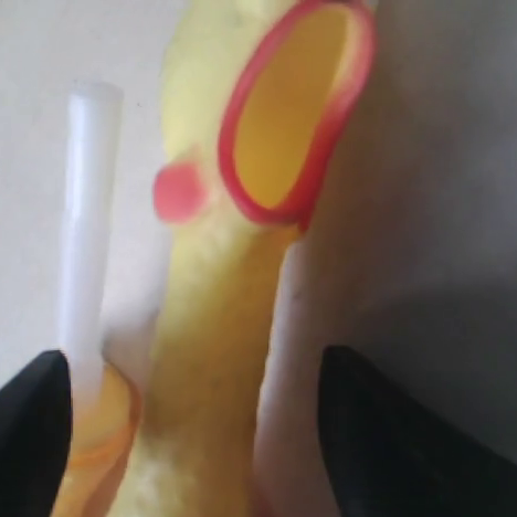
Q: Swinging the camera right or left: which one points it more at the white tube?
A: Left.
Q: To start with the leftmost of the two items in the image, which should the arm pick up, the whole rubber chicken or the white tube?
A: The white tube.
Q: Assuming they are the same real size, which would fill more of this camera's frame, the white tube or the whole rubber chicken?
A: The whole rubber chicken.
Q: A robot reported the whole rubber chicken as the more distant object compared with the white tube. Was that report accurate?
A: No.
